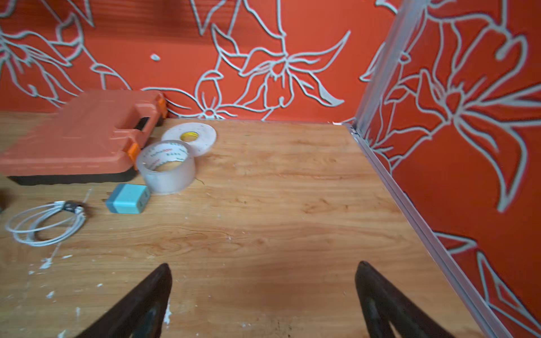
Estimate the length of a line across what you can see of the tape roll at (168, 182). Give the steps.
Actual size ≈ 10.2 cm
Edge pixels: (156, 143), (181, 190)
Size in pixels = sqrt((181 - 156)^2 + (190 - 143)^2) = 53 px
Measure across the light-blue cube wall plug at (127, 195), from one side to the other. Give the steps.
Actual size ≈ 4.4 cm
Edge pixels: (126, 213), (129, 184)
Size in pixels = sqrt((129 - 126)^2 + (213 - 184)^2) = 29 px
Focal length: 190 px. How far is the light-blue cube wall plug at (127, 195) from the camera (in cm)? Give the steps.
Distance = focal length * actual size / size in pixels = 190 * 4.4 / 29 = 28.8 cm
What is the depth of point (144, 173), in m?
0.314
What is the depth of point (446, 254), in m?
0.349
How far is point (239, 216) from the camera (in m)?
0.320
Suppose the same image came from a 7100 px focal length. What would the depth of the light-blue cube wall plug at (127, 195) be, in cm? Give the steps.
Distance = focal length * actual size / size in pixels = 7100 * 4.4 / 29 = 1077.2 cm
